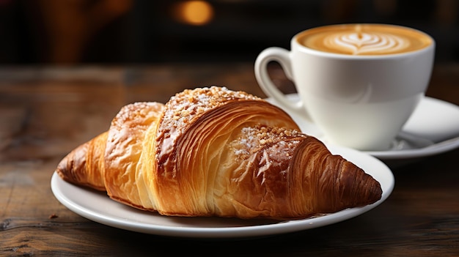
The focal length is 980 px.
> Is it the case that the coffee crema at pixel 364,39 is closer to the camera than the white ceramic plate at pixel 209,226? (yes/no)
No.
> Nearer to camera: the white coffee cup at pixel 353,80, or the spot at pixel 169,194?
It's the spot at pixel 169,194.
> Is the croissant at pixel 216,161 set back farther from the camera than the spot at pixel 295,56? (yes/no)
No.
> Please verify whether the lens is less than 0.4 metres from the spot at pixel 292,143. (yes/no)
No.
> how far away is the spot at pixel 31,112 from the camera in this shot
78 centimetres, roughly.
